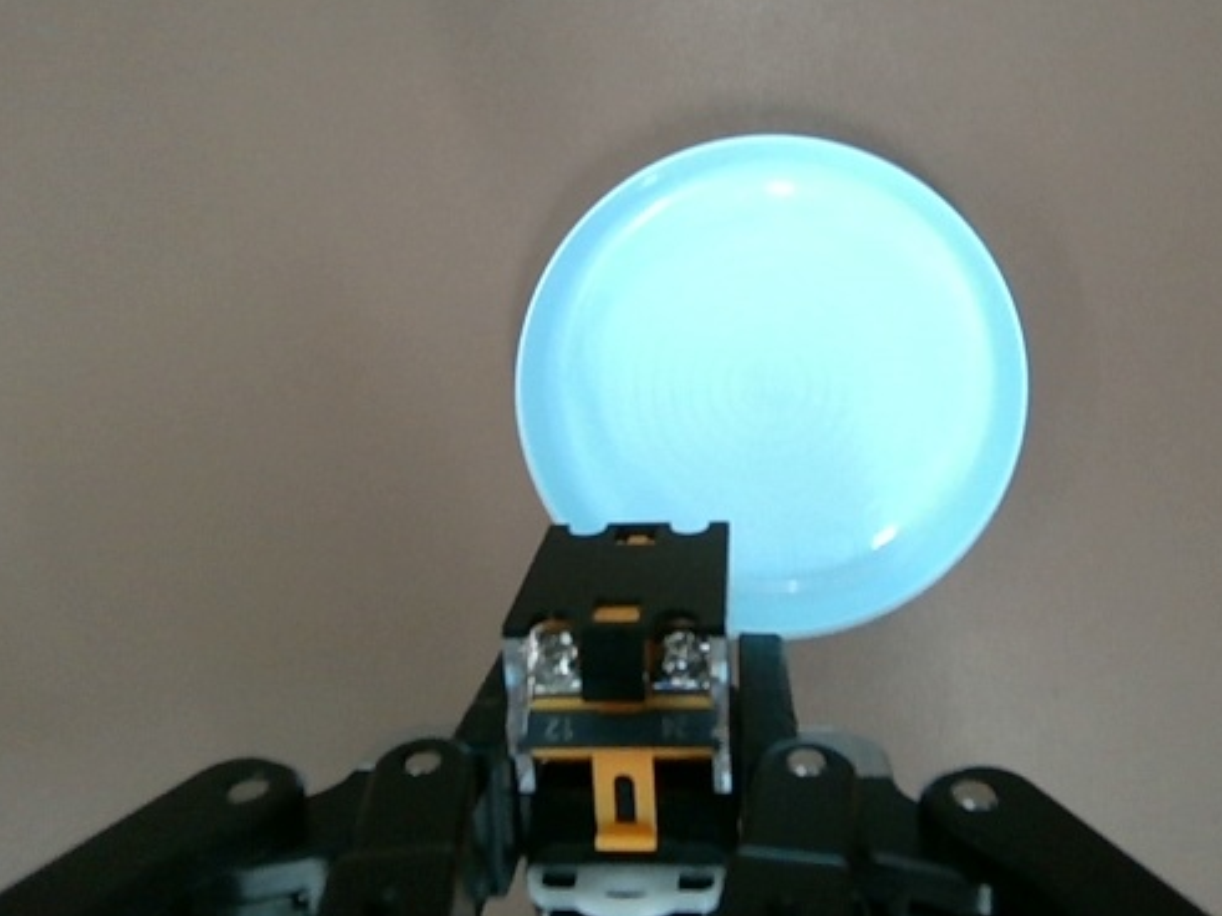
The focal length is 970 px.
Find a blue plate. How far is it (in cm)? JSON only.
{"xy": [775, 347], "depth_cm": 36.5}
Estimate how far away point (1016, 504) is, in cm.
37.6
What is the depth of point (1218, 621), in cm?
38.0
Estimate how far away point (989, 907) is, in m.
0.10
